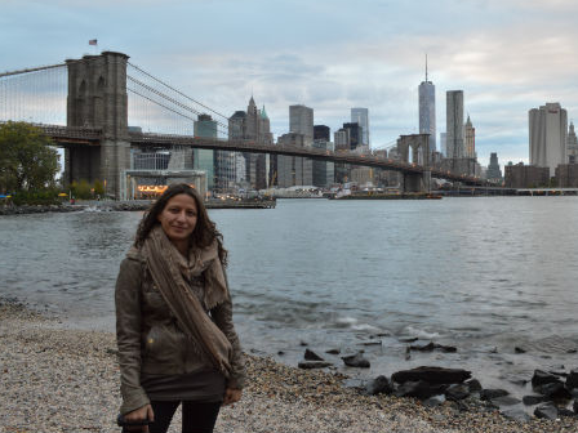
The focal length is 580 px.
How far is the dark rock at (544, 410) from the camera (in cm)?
599.4
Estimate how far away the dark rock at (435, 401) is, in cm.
630.3
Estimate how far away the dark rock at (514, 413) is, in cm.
598.4
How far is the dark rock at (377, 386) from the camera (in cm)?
660.5
